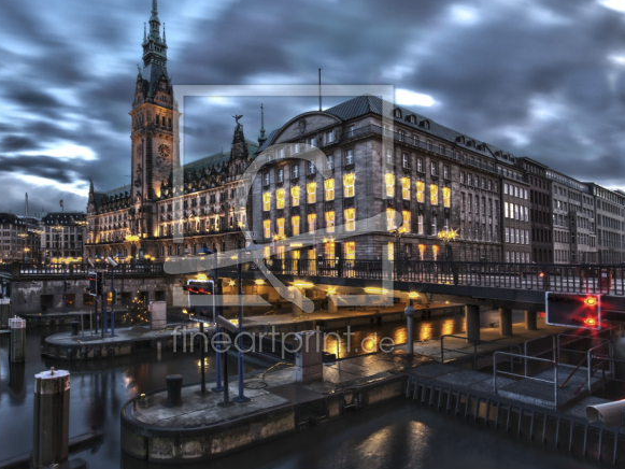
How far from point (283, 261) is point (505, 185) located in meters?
47.0

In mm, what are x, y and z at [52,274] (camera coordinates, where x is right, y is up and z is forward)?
(-24393, -3779, 38613)

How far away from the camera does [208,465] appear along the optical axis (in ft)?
37.6

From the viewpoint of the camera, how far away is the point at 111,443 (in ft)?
42.9

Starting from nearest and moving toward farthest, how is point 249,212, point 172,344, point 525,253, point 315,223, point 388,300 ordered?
point 172,344 → point 388,300 → point 315,223 → point 249,212 → point 525,253

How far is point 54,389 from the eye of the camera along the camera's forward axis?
1044 centimetres

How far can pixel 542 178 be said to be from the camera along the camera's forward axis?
81.8 m

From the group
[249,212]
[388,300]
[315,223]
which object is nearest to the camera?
[388,300]

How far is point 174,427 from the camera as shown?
37.9 feet

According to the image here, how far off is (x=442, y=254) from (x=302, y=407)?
4459 cm

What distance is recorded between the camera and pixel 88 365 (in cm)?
2235

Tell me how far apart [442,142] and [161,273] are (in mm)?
39356

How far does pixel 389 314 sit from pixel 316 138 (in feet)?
76.1

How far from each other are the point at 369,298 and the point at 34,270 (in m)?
32.6

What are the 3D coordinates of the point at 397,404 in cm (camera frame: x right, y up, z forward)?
(316, -640, 1659)

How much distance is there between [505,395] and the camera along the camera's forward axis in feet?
50.9

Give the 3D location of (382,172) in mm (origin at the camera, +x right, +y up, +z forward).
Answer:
(7397, 6647, 46196)

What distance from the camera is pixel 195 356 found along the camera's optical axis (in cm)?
2482

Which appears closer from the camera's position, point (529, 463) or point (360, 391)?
point (529, 463)

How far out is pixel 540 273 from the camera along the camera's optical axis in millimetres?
19921

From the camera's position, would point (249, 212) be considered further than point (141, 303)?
Yes

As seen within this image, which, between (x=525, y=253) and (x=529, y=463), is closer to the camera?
(x=529, y=463)

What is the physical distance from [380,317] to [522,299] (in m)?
19.0
